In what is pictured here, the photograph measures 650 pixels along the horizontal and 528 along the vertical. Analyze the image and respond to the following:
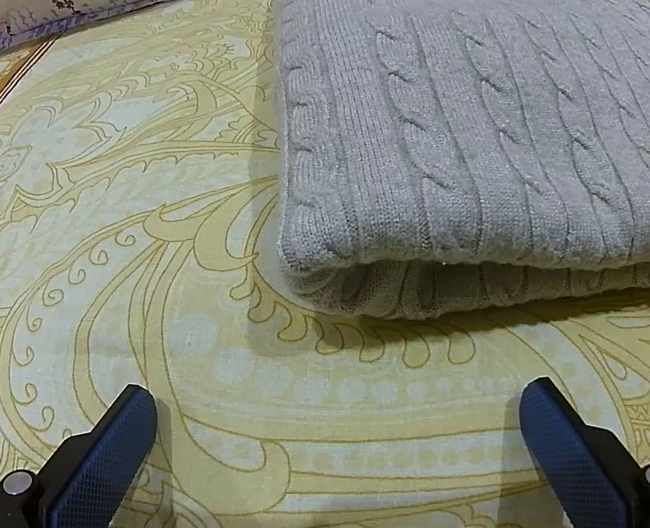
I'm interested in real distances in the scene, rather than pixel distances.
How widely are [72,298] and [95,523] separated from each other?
0.274ft

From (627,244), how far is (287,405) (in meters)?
0.103

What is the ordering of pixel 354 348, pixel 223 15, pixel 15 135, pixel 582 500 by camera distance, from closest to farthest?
pixel 582 500, pixel 354 348, pixel 15 135, pixel 223 15

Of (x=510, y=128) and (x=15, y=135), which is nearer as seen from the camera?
(x=510, y=128)

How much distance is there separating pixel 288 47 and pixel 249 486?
0.429 ft

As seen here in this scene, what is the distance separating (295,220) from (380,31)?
0.236 ft

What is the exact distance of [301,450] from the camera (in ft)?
0.342

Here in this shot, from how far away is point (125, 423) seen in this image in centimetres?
9.1

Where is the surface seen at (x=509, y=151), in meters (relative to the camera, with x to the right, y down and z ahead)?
(0.048, -0.029, 0.104)

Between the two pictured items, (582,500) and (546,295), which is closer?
(582,500)

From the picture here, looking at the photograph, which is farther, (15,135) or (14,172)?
(15,135)

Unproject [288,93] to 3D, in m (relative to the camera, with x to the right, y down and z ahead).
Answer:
(-0.010, -0.048, 0.118)

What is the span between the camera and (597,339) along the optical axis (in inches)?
4.68

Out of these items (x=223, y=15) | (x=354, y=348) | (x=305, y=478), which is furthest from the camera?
(x=223, y=15)

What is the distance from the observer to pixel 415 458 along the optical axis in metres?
0.102

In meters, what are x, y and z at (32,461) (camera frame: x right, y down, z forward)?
(-0.087, 0.058, 0.098)

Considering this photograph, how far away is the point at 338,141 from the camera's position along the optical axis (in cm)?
10.2

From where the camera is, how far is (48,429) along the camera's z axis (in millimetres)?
104

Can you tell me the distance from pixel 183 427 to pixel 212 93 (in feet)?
0.495

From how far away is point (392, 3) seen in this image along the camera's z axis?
0.136 metres

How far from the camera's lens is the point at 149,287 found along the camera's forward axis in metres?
0.131

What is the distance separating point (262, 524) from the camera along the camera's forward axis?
9.3 cm

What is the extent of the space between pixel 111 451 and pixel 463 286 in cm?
9.9
